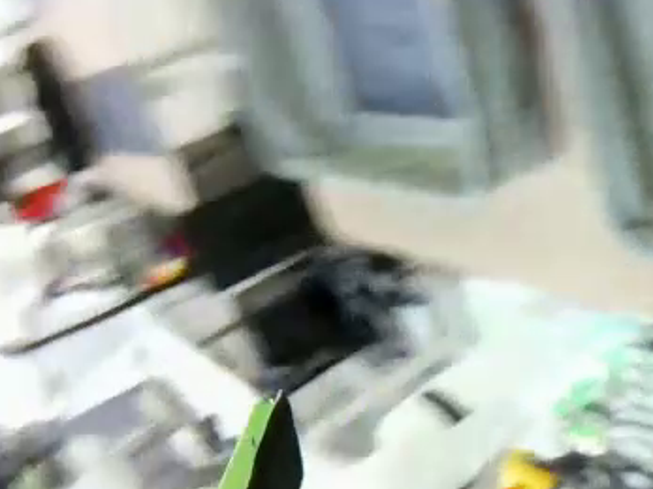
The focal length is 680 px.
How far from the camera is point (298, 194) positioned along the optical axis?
1871 millimetres

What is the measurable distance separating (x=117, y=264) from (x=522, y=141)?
5.505 ft

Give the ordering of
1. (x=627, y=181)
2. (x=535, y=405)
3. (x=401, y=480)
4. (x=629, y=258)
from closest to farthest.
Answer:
(x=627, y=181) → (x=629, y=258) → (x=401, y=480) → (x=535, y=405)

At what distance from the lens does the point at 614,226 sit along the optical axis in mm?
370

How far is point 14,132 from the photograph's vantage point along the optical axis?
16.930 ft

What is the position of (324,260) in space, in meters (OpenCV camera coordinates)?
(-0.010, 0.061, 2.657)

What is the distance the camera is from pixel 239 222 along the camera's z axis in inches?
69.43

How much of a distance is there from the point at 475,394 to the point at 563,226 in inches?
10.32

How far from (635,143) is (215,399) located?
1.894 meters

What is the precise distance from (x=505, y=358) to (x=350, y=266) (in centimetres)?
183.6

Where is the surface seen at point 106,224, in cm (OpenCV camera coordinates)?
(-65.1, -5.6, 197.0)

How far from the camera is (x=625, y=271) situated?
0.476m

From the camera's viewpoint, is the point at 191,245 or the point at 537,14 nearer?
the point at 537,14

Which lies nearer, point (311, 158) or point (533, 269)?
point (533, 269)

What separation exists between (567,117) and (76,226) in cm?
175.7

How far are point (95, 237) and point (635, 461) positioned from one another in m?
1.601

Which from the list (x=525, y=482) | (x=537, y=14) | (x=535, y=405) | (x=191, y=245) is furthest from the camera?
(x=191, y=245)

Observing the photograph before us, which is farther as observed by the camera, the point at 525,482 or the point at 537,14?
the point at 525,482

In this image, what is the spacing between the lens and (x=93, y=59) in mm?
1773

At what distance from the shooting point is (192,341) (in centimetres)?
277.5

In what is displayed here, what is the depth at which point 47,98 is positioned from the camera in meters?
1.998

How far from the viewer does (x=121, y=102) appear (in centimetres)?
172.1

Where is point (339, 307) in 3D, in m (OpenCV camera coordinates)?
(0.048, 0.247, 2.710)
